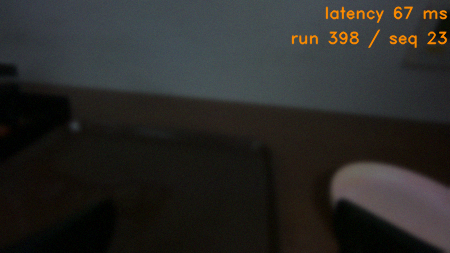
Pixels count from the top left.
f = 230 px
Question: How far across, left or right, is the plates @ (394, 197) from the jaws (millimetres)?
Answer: Right: 246mm

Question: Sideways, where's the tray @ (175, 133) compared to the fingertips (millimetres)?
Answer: Left: 94mm

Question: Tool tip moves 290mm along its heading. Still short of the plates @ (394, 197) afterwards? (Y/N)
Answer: N

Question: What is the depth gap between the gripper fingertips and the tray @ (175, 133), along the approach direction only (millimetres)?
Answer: 324mm

